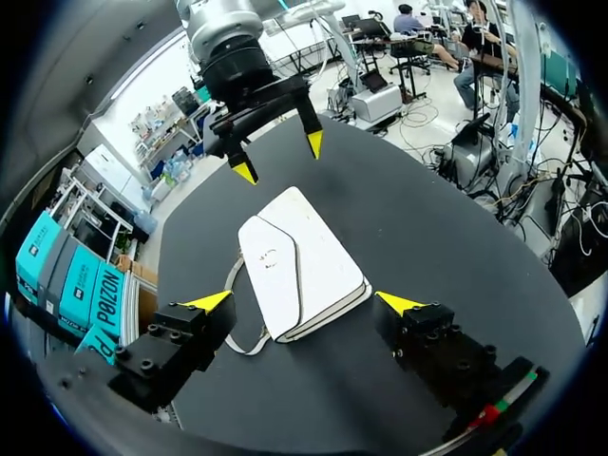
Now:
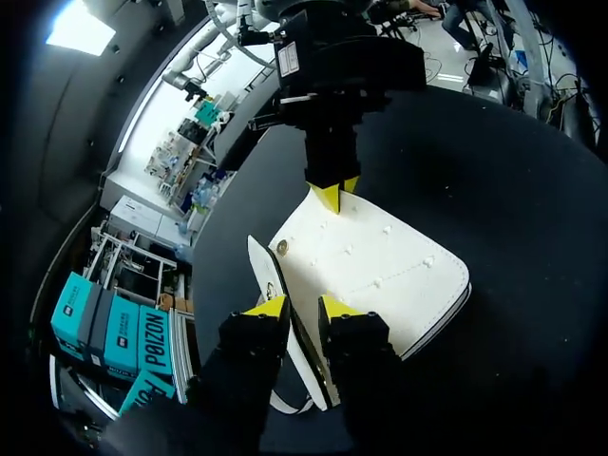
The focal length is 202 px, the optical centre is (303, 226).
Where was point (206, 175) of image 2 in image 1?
[184, 148]
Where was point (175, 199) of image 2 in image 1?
[147, 163]
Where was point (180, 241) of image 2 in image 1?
[141, 206]
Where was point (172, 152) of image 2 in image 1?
[159, 115]
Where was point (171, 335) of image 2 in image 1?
[124, 297]
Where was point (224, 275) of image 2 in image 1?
[197, 251]
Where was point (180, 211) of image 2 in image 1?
[148, 176]
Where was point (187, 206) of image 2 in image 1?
[157, 173]
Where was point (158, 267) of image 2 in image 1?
[114, 226]
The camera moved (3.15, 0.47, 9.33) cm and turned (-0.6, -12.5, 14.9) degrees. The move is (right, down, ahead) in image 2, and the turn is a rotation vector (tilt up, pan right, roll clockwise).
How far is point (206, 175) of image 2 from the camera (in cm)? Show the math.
Match in image 1: (184, 148)
Lens distortion: too large to triangulate
Depth ~ 404.1 cm
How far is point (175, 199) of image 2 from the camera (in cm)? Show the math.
Match in image 1: (147, 163)
Lens distortion: too large to triangulate
Depth ~ 400.9 cm
